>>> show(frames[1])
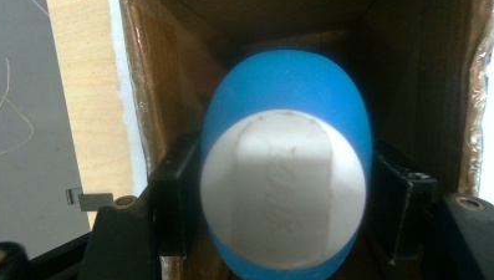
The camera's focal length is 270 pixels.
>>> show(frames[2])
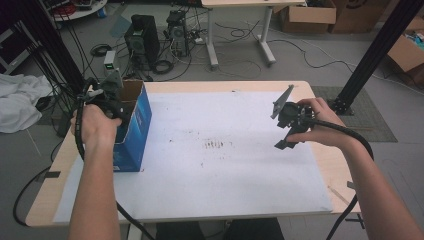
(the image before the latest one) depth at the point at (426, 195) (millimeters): 68
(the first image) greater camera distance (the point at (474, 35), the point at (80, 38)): point at (80, 38)
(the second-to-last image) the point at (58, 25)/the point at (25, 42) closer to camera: point at (58, 25)
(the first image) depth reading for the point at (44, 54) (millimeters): 1088
